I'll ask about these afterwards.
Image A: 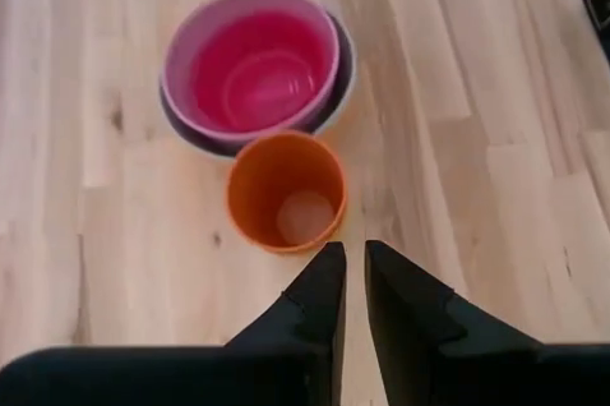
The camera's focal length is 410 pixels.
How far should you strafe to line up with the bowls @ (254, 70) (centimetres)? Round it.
7 centimeters to the left
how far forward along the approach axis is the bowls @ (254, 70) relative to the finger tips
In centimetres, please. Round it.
32 centimeters
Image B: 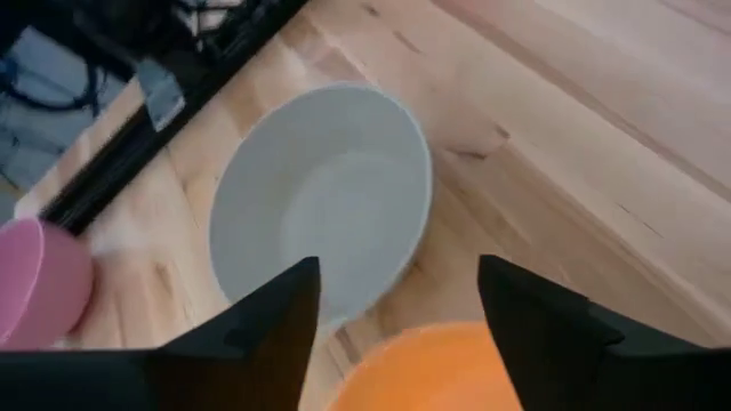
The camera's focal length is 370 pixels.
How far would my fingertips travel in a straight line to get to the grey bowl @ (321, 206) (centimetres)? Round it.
21 centimeters
